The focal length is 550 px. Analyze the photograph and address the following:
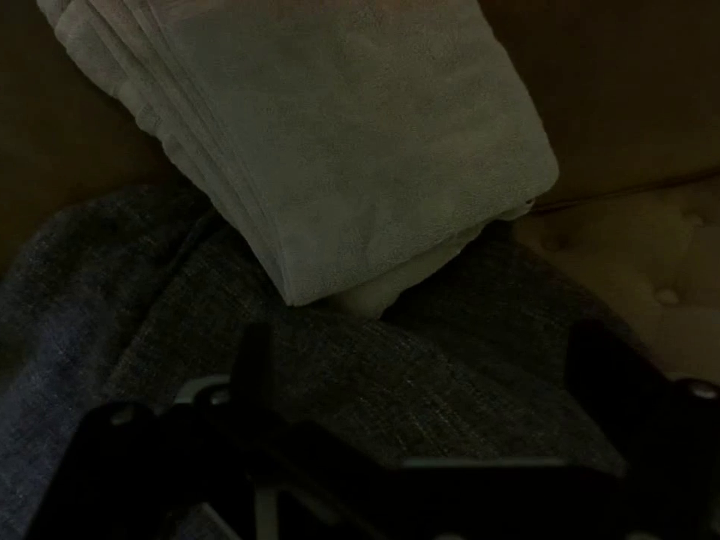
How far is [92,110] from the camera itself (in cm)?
51.9

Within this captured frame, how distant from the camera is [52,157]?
53.5cm

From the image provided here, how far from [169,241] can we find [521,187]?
0.32 m

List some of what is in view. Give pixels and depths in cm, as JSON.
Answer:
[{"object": "folded towel", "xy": [361, 150], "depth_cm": 44.8}, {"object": "dark cloth", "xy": [135, 322], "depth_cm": 49.2}, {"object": "sofa", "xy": [9, 127], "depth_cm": 51.9}]

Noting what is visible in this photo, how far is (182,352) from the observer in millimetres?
469

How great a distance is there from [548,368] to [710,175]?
0.34m

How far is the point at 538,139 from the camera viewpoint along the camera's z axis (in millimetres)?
454

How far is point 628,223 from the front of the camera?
61.9 centimetres

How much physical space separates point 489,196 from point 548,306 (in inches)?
4.44

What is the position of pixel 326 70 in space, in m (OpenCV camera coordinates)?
(-0.027, -0.159, 0.439)

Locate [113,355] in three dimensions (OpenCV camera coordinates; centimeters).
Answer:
(-22.4, 7.8, 48.5)

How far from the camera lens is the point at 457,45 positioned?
0.45 metres

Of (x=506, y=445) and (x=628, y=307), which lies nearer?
(x=506, y=445)

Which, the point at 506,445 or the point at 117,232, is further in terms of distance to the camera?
the point at 117,232

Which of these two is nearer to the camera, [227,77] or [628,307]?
[227,77]

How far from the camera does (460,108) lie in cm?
44.7

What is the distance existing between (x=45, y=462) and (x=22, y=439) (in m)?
0.04

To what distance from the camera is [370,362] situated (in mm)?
432
